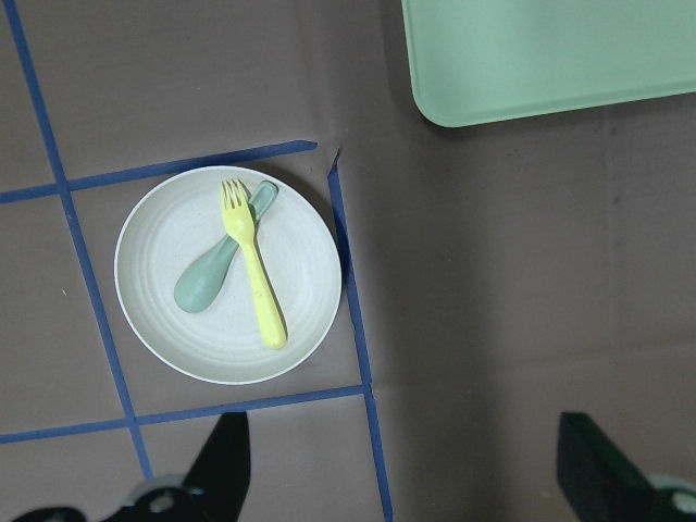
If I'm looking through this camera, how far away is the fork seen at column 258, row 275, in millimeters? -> 461
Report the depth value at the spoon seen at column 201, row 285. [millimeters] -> 464
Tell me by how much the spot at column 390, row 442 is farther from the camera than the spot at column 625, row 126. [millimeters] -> 81
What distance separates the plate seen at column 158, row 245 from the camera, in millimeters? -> 466
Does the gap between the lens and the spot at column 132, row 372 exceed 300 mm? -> Yes.
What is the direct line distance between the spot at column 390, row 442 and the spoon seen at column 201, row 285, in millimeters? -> 247
